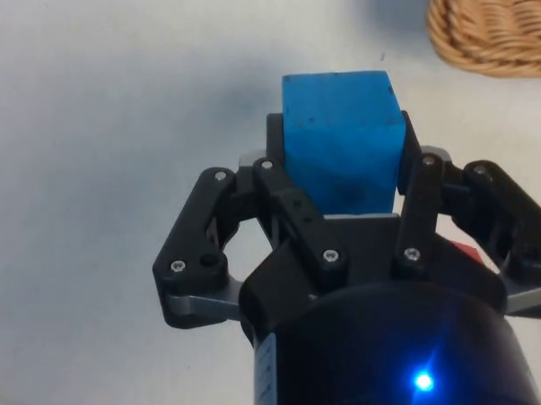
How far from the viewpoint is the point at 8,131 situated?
35.7 centimetres

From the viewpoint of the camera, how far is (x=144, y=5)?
0.316 metres

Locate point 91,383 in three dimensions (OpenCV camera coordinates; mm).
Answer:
(-163, 165, 498)

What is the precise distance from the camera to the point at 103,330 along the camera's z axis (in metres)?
0.461

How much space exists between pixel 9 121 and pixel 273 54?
0.174m

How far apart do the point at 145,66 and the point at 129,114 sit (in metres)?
0.034

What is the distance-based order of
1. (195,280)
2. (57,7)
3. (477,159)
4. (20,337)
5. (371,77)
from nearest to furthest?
(195,280)
(371,77)
(57,7)
(477,159)
(20,337)

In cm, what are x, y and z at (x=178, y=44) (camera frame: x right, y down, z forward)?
(-5.5, -9.4, 32.9)

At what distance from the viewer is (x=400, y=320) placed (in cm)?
11.2

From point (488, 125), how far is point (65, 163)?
284 mm

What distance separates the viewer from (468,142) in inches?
14.58

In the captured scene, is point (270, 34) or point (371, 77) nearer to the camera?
point (371, 77)

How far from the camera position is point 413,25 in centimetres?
32.6

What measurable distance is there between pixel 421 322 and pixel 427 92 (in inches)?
10.45

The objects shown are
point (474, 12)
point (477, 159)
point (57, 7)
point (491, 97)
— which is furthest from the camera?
point (477, 159)

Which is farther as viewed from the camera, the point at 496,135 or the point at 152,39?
the point at 496,135

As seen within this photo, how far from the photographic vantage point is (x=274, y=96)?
0.349m

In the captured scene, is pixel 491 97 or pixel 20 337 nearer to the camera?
pixel 491 97

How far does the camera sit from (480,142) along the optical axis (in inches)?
14.60

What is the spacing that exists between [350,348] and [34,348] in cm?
43.4

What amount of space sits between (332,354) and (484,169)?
9.7 centimetres

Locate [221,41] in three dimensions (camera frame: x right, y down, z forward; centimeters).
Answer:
(-2.9, -9.6, 32.9)

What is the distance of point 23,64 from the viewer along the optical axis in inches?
13.13
